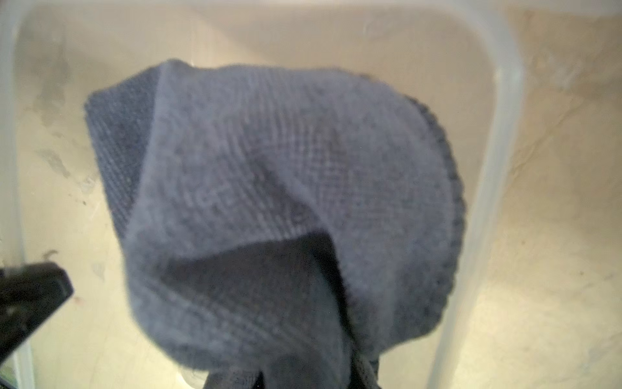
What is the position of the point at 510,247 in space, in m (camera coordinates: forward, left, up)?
(0.126, -0.117, -0.030)

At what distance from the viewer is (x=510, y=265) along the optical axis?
0.13 m

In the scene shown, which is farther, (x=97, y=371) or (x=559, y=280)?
(x=97, y=371)

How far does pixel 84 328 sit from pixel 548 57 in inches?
16.71

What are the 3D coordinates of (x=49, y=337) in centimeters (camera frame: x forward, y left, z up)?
(24.5, 28.8, -15.1)

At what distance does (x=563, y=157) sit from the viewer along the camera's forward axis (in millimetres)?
115

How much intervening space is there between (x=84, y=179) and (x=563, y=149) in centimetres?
36.0

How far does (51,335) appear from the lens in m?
0.24

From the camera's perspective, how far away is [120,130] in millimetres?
62

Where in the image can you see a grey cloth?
[275, 188]

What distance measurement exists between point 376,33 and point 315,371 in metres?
0.16

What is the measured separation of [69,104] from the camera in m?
0.20

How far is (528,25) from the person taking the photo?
0.11 m

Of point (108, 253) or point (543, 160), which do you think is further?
point (108, 253)

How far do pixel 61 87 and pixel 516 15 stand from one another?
1.160ft

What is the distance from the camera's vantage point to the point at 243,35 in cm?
15.6

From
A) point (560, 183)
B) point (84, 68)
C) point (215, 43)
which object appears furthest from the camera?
point (84, 68)

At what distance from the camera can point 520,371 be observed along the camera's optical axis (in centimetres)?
13.1
